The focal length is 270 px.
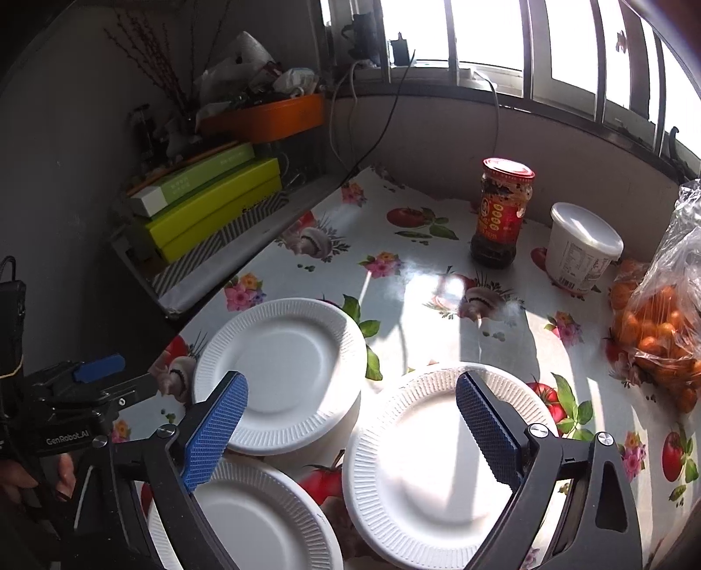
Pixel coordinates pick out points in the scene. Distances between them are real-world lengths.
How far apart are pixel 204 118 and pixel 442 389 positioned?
2.241 ft

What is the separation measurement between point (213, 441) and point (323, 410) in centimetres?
13.6

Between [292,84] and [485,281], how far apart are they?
0.489 meters

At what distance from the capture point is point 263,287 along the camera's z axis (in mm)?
333

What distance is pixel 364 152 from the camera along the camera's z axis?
20.79 inches

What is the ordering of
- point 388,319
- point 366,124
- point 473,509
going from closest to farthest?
point 473,509 < point 388,319 < point 366,124

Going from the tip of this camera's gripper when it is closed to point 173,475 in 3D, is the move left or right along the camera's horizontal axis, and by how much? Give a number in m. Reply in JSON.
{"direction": "left", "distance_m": 0.048}

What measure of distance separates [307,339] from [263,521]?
0.182 meters

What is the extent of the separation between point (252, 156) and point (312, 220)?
0.219m

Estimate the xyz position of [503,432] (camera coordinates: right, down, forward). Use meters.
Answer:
(0.049, 0.043, 0.068)

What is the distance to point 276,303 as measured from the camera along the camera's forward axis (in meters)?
0.301

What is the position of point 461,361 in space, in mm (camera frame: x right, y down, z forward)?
(97, 55, 216)

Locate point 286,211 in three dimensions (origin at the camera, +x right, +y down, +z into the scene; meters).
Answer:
(-0.126, -0.174, 0.508)

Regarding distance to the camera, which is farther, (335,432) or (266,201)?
(266,201)

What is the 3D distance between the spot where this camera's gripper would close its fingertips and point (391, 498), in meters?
0.111

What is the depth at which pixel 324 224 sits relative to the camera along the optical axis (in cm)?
40.4

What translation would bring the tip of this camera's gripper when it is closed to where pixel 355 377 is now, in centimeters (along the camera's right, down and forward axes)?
(0.4, 3.0, 9.1)

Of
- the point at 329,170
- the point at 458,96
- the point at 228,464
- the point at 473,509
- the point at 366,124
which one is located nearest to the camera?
the point at 473,509

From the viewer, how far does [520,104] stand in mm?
303

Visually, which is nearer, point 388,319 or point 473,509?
point 473,509

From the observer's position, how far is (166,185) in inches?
13.13

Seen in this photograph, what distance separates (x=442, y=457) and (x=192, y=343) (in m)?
0.286

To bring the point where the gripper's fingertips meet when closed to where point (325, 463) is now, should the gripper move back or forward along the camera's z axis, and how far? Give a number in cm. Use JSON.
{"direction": "forward", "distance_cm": 5.5}

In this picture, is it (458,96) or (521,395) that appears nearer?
(521,395)

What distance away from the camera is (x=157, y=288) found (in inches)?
13.73

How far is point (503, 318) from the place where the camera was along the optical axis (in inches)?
10.33

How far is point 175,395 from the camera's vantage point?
0.236 meters
